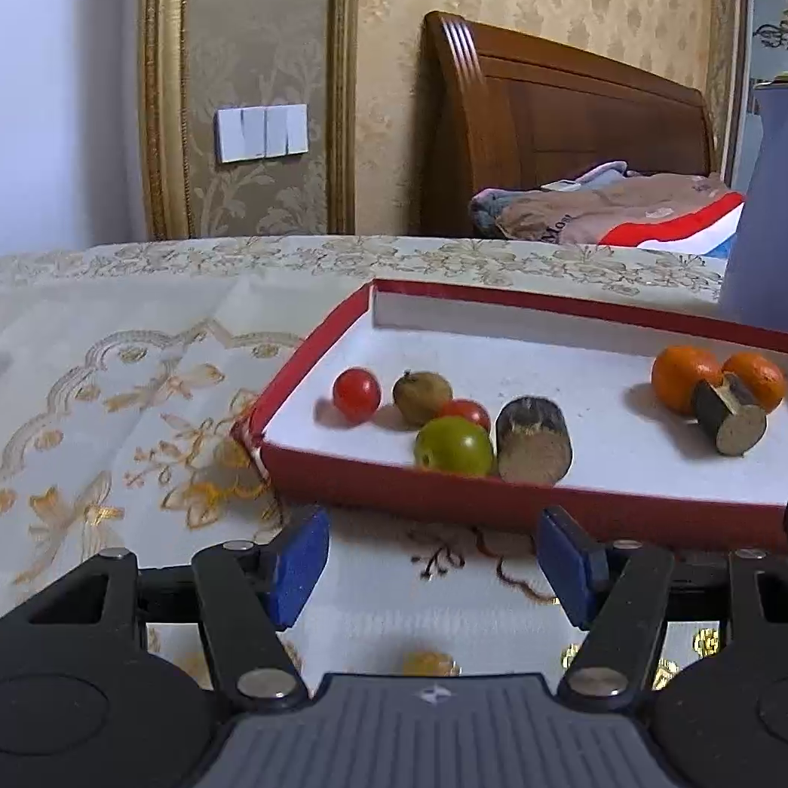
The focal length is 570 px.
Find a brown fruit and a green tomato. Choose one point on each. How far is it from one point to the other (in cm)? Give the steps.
Brown fruit: at (422, 397), depth ≈ 28.4 cm
Green tomato: at (455, 446), depth ≈ 24.0 cm
Gap in the image plane ≈ 2.5 cm
Depth gap = 28.4 − 24.0 = 4.4 cm
Straight-line distance = √(gap in the image plane² + depth gap²) = √(2.5² + 4.4²) = 5.1 cm
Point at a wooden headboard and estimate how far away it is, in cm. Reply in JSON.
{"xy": [553, 107], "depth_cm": 135.9}
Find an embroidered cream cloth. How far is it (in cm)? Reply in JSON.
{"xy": [62, 424], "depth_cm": 27.9}
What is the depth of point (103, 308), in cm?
42.4
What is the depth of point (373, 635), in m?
0.187
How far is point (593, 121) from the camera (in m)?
1.513
